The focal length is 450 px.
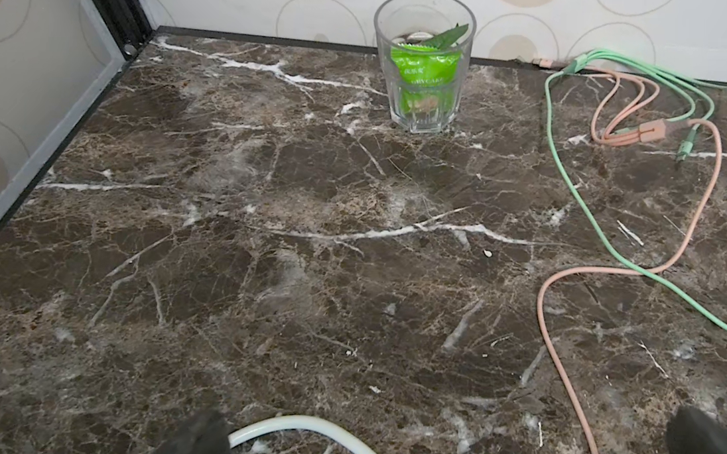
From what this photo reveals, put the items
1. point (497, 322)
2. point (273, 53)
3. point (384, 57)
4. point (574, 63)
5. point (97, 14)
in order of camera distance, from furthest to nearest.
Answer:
1. point (97, 14)
2. point (273, 53)
3. point (574, 63)
4. point (384, 57)
5. point (497, 322)

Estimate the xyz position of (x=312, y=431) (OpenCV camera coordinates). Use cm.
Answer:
(-2.6, 11.0, 28.3)

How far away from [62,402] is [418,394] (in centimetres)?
20.9

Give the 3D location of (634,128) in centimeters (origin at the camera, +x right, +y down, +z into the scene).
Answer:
(25.9, -8.8, 38.1)

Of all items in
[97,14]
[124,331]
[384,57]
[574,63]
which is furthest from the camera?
[97,14]

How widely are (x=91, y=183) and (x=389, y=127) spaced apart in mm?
243

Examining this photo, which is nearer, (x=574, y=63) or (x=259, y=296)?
(x=259, y=296)

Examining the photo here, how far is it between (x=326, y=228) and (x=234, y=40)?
0.26 metres

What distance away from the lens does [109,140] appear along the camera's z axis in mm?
427

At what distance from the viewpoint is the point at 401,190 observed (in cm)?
37.0

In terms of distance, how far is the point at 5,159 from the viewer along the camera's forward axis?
46.0 cm

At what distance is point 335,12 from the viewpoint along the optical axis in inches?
19.30

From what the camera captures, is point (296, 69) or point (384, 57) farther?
point (296, 69)

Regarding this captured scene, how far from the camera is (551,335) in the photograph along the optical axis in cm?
29.3

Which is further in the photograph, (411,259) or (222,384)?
(411,259)

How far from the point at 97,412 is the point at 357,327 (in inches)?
6.04

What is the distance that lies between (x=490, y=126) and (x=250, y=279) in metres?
0.24

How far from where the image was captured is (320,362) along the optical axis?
0.994 feet

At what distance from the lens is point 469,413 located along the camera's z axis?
0.902 feet

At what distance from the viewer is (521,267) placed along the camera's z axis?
0.32 meters

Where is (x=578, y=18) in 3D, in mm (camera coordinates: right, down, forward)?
(233, -211, 432)

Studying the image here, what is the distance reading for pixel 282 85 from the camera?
0.45 metres

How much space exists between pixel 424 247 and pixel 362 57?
0.755ft
